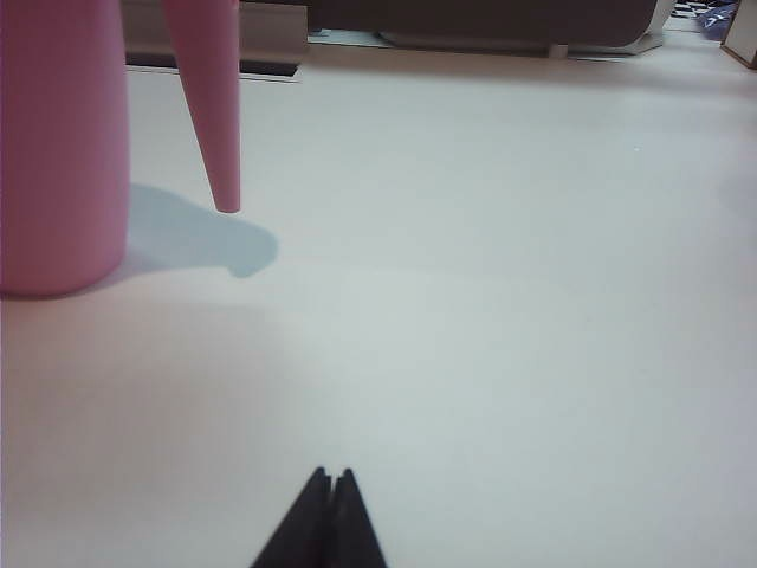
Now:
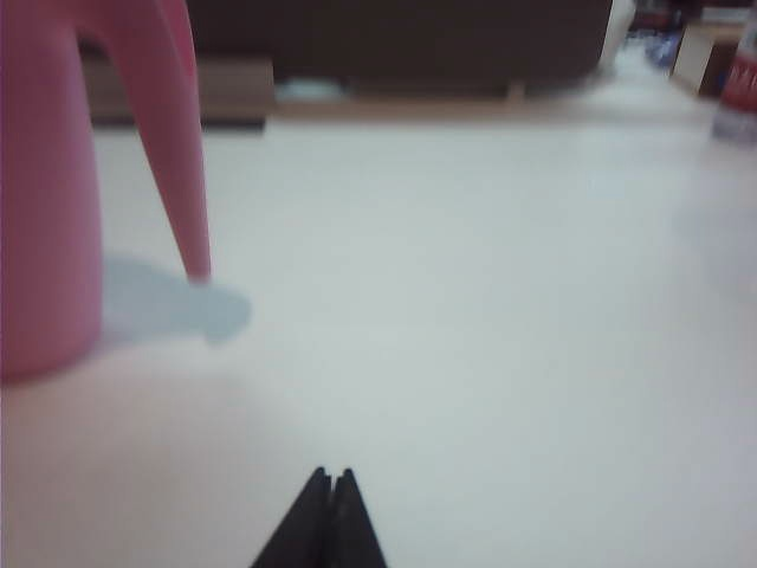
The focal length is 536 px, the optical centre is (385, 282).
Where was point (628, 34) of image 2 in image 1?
[679, 4]
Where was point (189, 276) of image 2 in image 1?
[216, 203]
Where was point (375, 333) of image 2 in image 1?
[401, 278]
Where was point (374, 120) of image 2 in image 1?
[409, 73]
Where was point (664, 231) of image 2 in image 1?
[707, 198]
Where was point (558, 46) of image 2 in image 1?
[607, 6]
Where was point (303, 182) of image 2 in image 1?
[333, 129]
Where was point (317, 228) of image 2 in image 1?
[346, 174]
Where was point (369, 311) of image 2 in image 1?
[396, 257]
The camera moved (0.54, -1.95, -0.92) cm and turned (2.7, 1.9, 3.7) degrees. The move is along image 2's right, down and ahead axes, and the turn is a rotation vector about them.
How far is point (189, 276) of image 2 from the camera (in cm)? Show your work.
Match in image 1: (216, 203)
Lens distortion: small
With the camera's turn undone = (216, 203) rotated by (-2.7, -1.9, -3.7) degrees = (193, 240)
Disparity in y = 240 - 276 = -36 px
Pixels from centre = 240 - 282 = -42 px
Depth = (focal length * move down - pixels from centre * move ahead) / disparity = (536 * (-1.95) - (-42) * (-0.92)) / (-36) = (-1045.2 - 38.64) / (-36) = -1083.84 / (-36) = 30.1 cm
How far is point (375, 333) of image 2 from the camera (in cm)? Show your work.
Match in image 1: (401, 278)
Lens distortion: small
With the camera's turn undone = (401, 278) rotated by (-2.7, -1.9, -3.7) degrees = (384, 303)
Disparity in y = 303 - 333 = -30 px
Pixels from centre = 303 - 282 = 21 px
Depth = (focal length * move down - pixels from centre * move ahead) / disparity = (536 * (-1.95) - 21 * (-0.92)) / (-30) = (-1045.2 - (-19.32)) / (-30) = -1025.88 / (-30) = 34.2 cm
